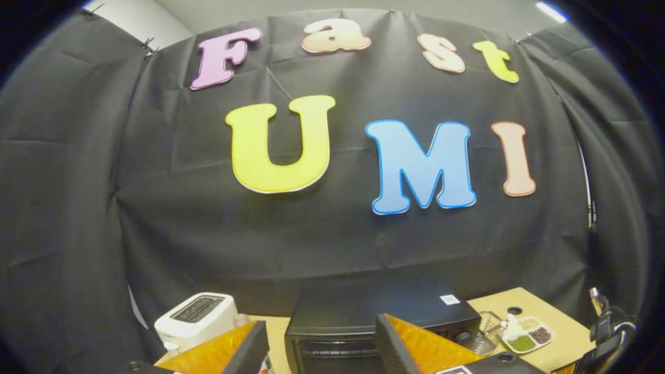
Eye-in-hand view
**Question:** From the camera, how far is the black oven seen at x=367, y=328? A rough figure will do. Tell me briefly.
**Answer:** Roughly 32 centimeters.

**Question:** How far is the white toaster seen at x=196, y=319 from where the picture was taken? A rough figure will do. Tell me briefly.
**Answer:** It's 37 centimeters away.

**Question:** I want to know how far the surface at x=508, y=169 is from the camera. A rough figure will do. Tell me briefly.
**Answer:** Somewhere near 69 centimeters.

